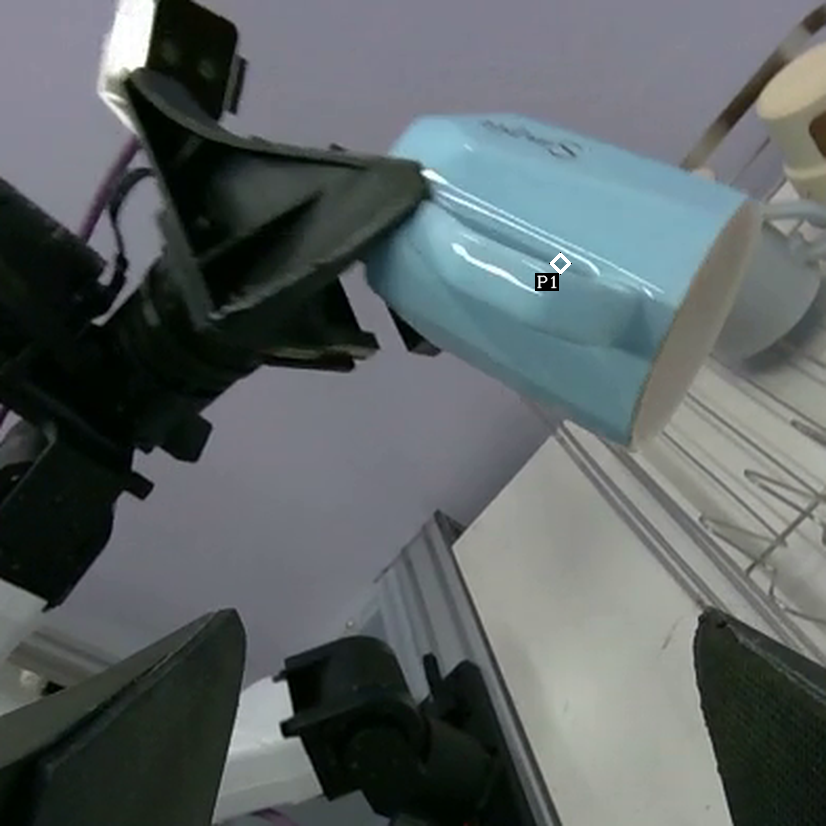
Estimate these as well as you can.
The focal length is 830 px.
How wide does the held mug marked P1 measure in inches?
3.9 inches, roughly.
